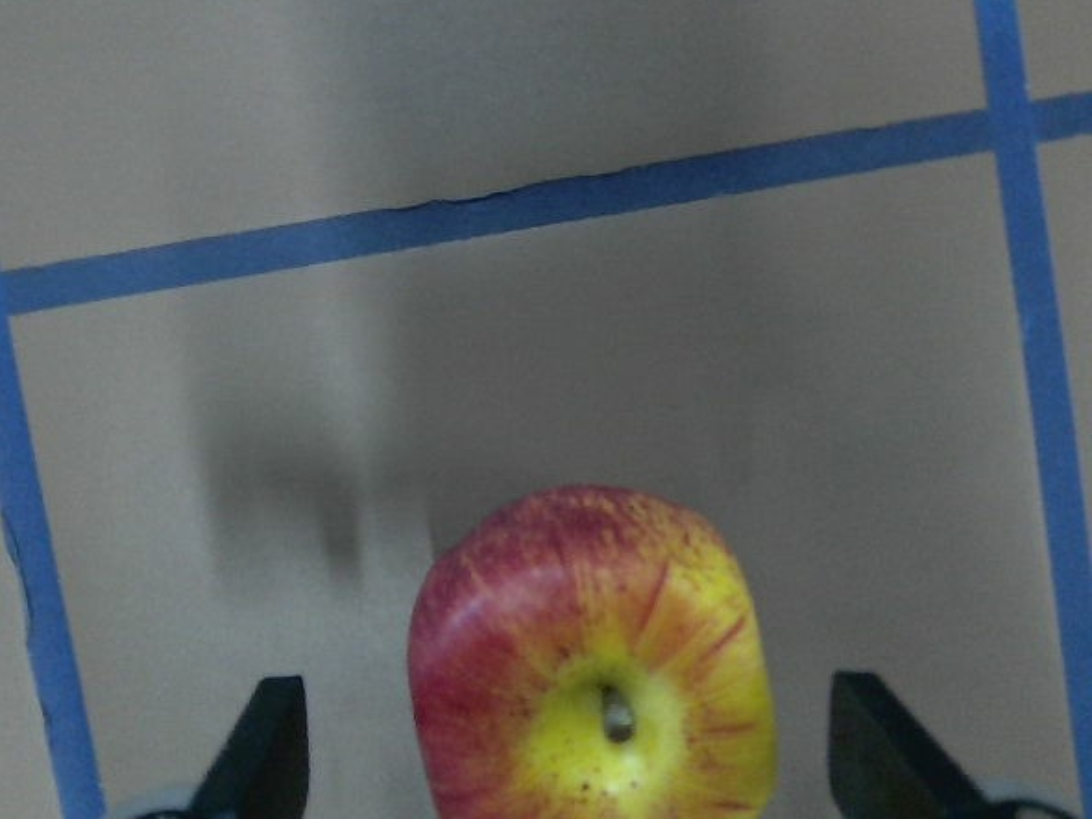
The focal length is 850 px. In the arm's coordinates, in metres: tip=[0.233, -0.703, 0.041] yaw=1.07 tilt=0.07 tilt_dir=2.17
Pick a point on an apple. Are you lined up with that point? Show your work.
Apple: at (588, 675)
Going straight down, the gripper lands at: (571, 685)
Offset right in the picture ≈ 0.001 m
Offset up in the picture ≈ 0.009 m
Picture right, in the arm's axes = (cos(yaw), sin(yaw)) = (cos(1.07), sin(1.07)) = (0.480, 0.877)
Picture up, in the arm's axes = (-sin(yaw), cos(yaw)) = (-0.877, 0.480)
Move = offset right * picture right + offset up * picture up = 0.001 * (0.480, 0.877) + 0.009 * (-0.877, 0.480) = (-0.007, 0.005) m
Goal = tip + move = (0.233, -0.703) + (-0.007, 0.005) = (0.226, -0.698) m
Distance to move = sqrt((-0.007)^2 + 0.005^2) = 0.009 m
Lined up (within 0.02 m)? 0.009 < 0.02, so yes
